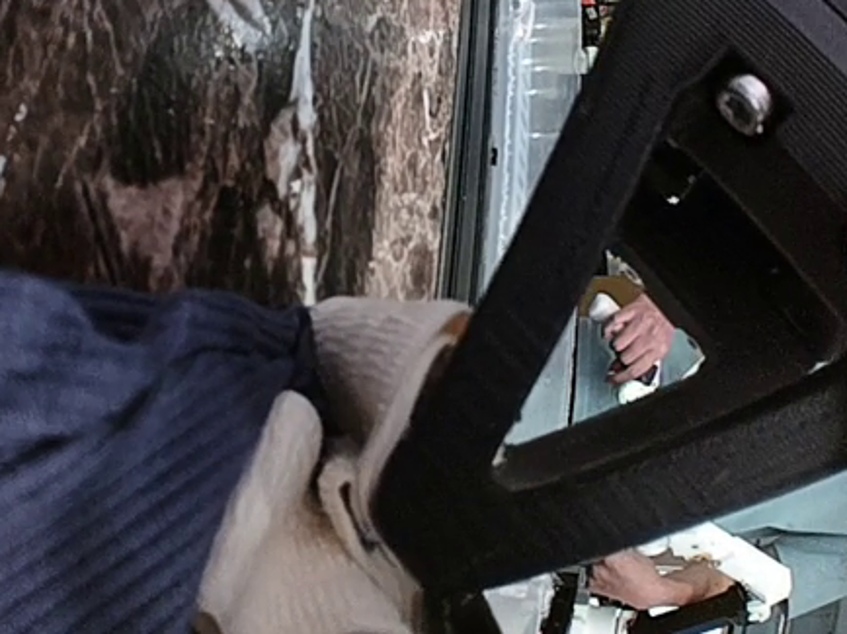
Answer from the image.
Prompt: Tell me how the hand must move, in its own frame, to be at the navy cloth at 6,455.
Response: Left 0.036 metres; up 0.046 metres; back 0.024 metres.

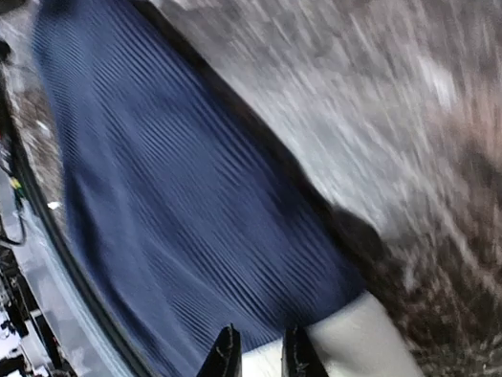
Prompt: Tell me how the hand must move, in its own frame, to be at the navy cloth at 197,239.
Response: Left 0.022 metres; up 0.024 metres; forward 0.030 metres.

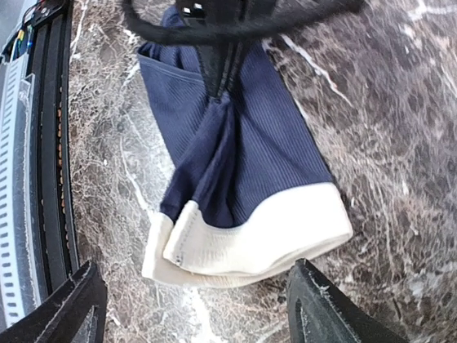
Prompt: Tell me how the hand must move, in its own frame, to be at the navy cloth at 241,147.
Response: Right 0.030 metres; up 0.007 metres; forward 0.105 metres.

